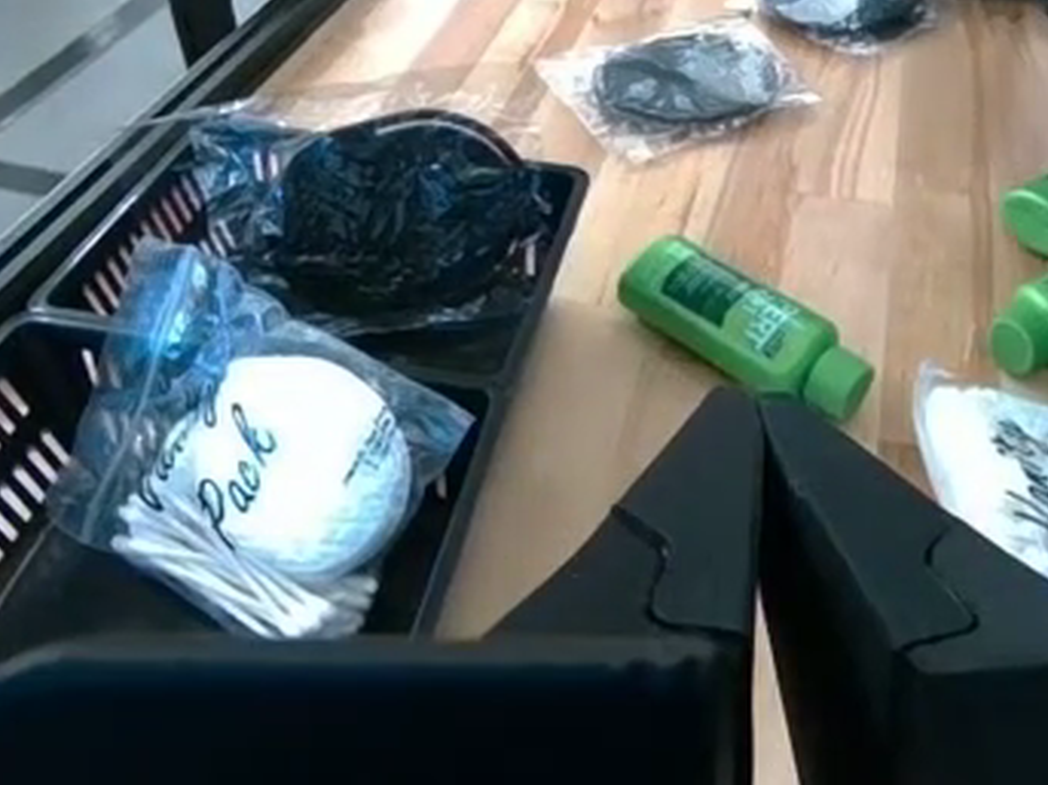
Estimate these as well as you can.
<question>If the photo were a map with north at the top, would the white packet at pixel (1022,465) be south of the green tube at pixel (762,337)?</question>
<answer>yes</answer>
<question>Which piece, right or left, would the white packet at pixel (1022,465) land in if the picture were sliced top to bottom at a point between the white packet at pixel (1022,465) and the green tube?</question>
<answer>right</answer>
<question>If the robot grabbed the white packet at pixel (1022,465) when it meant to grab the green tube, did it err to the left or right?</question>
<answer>right</answer>
